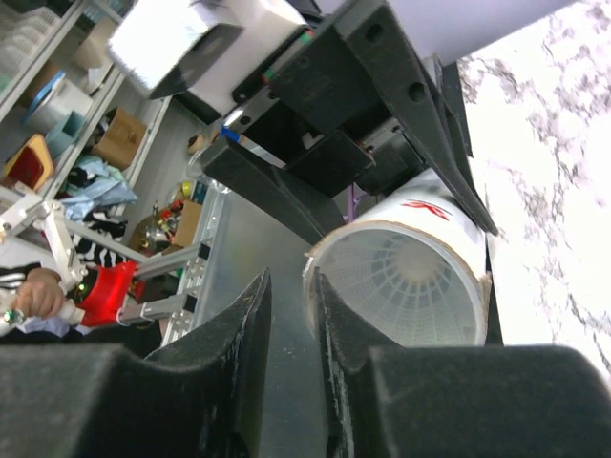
Between the surface at (x=86, y=156) and the surface at (x=570, y=215), the lens is nearest to the surface at (x=570, y=215).
The surface at (x=292, y=428) sits 469 millimetres from the camera.
The distance between the lens and the surface at (x=26, y=26) is 1767 millimetres.
For the surface at (x=264, y=439) versus the surface at (x=588, y=406), closer to the camera is the surface at (x=588, y=406).
The surface at (x=305, y=233) appears at a camera distance of 207 millimetres.
